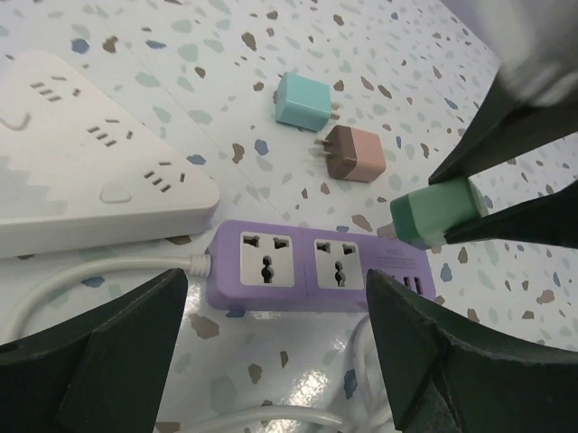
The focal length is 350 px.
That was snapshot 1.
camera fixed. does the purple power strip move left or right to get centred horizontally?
left
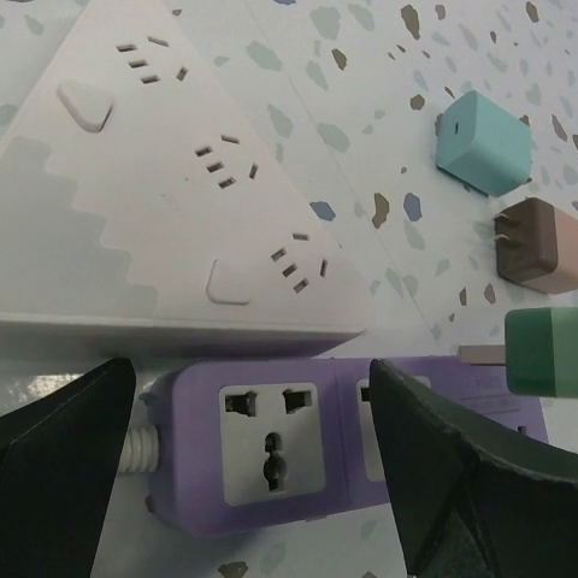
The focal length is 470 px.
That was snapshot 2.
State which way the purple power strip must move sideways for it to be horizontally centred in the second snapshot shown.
right
